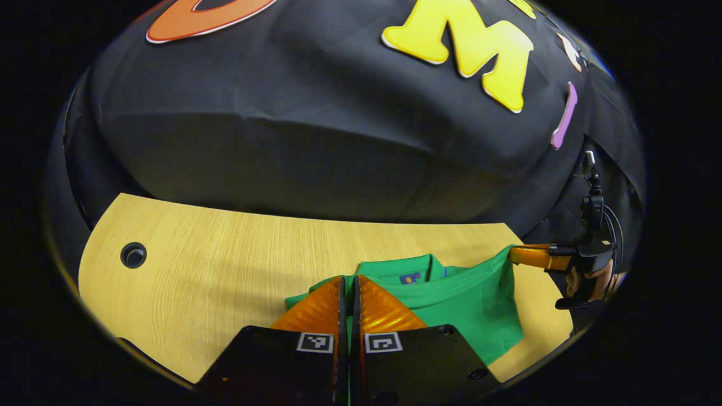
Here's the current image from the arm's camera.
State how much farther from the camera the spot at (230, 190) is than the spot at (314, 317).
17.8 centimetres.
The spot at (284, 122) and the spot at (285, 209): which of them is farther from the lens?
The spot at (285, 209).
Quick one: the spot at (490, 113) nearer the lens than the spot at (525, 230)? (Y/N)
Y.
